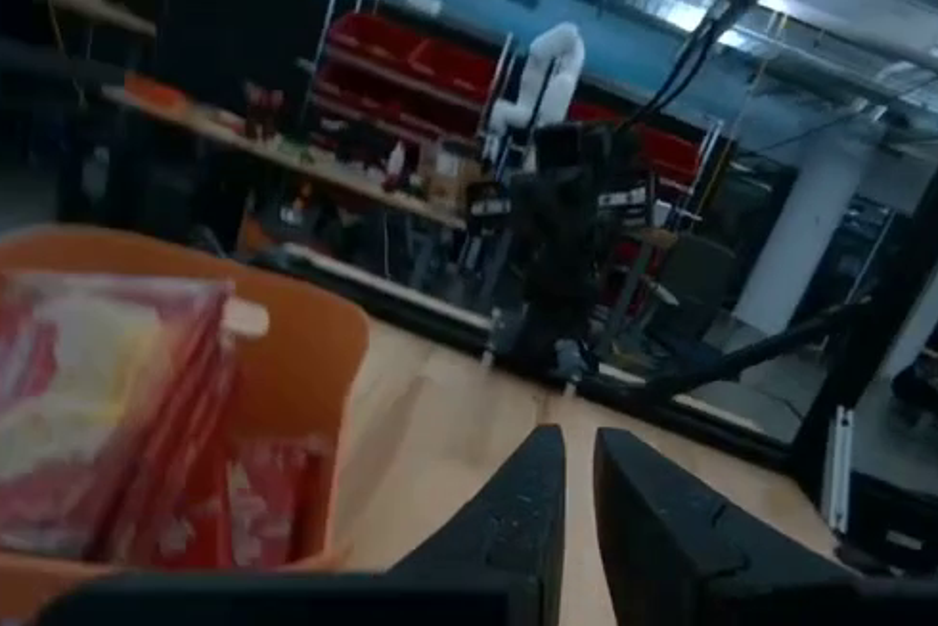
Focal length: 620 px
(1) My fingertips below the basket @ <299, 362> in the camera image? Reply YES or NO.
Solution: YES
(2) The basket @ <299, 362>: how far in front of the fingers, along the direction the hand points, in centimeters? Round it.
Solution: 27 centimeters
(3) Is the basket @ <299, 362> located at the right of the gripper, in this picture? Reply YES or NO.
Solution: NO
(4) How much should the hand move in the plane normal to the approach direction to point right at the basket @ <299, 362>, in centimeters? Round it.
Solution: left: 16 centimeters; down: 9 centimeters
